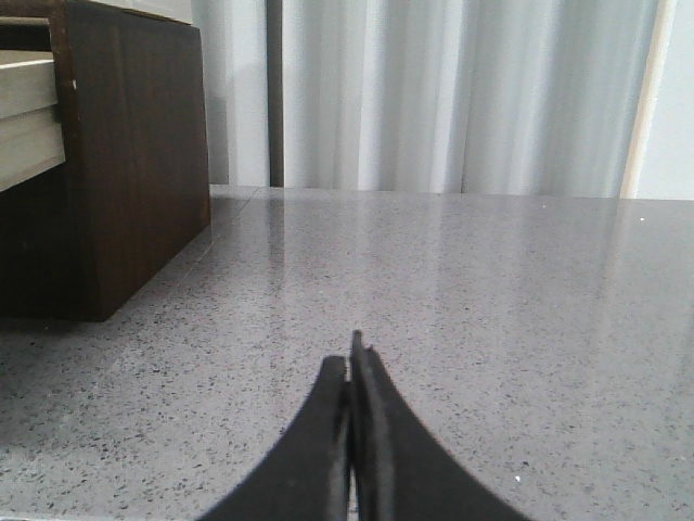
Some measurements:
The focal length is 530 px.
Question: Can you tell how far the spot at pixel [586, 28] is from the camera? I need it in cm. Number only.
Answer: 72.2

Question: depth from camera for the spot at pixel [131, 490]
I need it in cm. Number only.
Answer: 23.6

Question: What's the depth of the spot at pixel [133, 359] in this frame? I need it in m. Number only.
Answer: 0.335

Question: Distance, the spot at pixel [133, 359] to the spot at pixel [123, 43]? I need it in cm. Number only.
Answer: 22.0

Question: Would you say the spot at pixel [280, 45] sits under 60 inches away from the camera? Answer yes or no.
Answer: yes

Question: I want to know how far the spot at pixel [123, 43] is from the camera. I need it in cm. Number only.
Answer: 38.0

